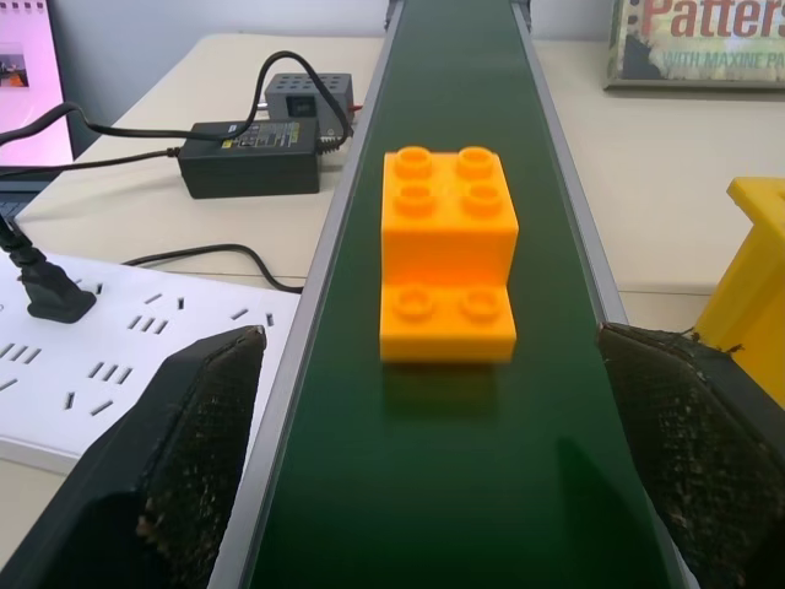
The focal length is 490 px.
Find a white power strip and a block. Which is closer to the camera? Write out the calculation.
White power strip: pixel (111, 357), depth: about 19.5 cm
Block: pixel (444, 252), depth: about 11.8 cm
Depths: 11.8 < 19.5
Closer to the camera: block
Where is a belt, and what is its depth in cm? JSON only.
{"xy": [467, 466], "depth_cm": 10.6}
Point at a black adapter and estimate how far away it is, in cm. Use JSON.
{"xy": [252, 153], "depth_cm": 30.7}
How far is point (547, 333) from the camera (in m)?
0.14
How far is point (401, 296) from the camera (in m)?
0.12
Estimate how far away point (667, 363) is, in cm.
7.5
